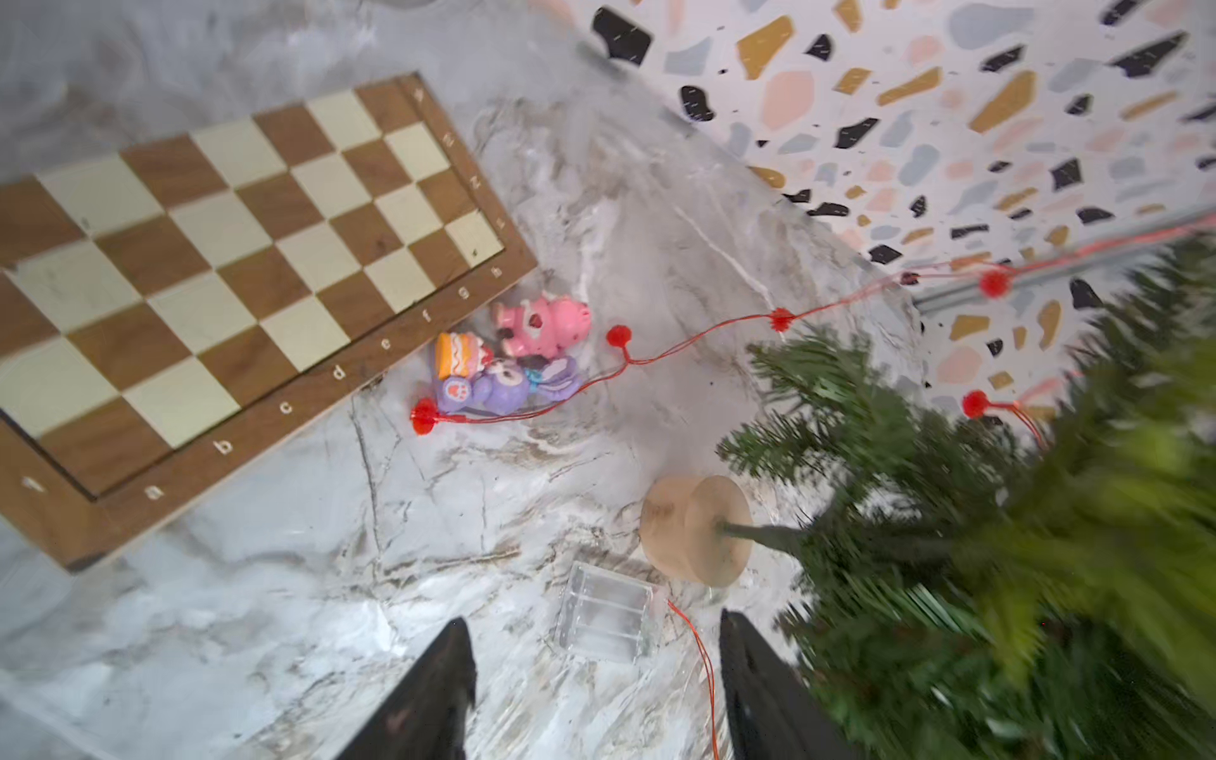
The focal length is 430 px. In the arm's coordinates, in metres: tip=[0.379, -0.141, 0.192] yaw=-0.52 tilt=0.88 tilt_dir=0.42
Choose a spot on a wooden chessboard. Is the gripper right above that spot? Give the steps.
Wooden chessboard: at (216, 275)
Going straight down, the gripper lands at: (414, 548)
Error right in the picture: about -0.096 m
Error up in the picture: about 0.116 m
Picture right, in the arm's axes = (cos(yaw), sin(yaw)) = (cos(-0.52), sin(-0.52)) = (0.868, -0.497)
Picture up, in the arm's axes = (-sin(yaw), cos(yaw)) = (0.497, 0.868)
Move = error right * picture right + error up * picture up = -0.096 * (0.868, -0.497) + 0.116 * (0.497, 0.868) = (-0.026, 0.148) m
Goal = tip + move = (0.379, -0.141) + (-0.026, 0.148) = (0.353, 0.007) m
Length of the move = sqrt((-0.026)^2 + 0.148^2) = 0.150 m
Lined up (within 0.02 m)? 0.150 >= 0.02, so no
